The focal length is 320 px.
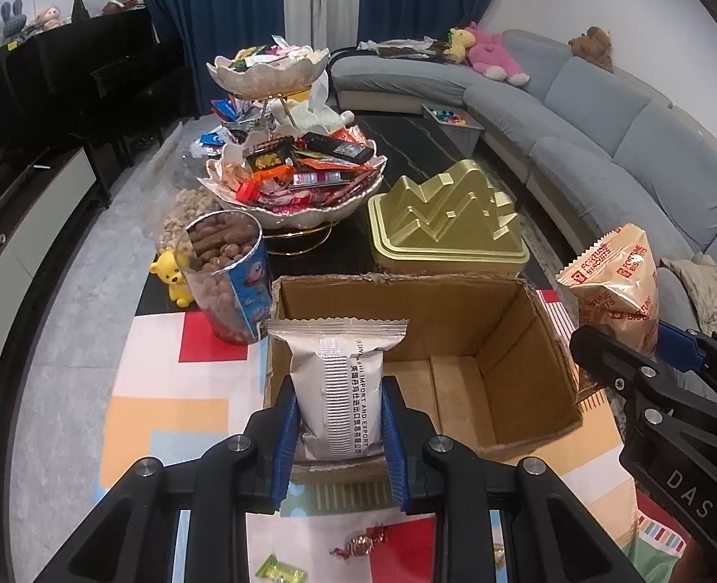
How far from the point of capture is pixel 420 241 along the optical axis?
0.345 metres

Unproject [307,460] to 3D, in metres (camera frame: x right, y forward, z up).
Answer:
(-0.018, 0.099, -0.059)

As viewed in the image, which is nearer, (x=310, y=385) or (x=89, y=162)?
(x=310, y=385)

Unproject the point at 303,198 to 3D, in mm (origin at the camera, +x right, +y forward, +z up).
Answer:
(-75, 416, 129)

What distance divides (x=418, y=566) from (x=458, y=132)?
1.722 m

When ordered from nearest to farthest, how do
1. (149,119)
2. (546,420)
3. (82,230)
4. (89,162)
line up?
(546,420) < (89,162) < (82,230) < (149,119)

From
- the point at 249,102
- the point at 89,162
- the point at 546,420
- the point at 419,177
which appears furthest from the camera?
the point at 89,162

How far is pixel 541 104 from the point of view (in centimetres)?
144.0

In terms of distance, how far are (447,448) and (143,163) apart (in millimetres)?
2174

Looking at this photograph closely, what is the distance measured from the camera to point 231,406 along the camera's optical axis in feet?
1.060

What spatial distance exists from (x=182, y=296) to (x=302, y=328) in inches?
14.45

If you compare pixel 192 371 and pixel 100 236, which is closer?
pixel 192 371

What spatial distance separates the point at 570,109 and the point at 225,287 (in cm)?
200.8

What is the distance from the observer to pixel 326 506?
0.264 meters

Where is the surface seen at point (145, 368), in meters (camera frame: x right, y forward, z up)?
(-0.281, 0.338, -0.100)

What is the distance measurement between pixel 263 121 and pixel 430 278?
652 mm

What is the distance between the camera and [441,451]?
72mm

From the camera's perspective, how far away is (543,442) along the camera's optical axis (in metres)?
0.179

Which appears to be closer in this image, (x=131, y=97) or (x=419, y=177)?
(x=419, y=177)

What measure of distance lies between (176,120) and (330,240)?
2.320m

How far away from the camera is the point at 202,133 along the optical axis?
1.744 meters

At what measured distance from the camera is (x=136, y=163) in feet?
5.063

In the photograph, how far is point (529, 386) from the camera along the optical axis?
262 millimetres
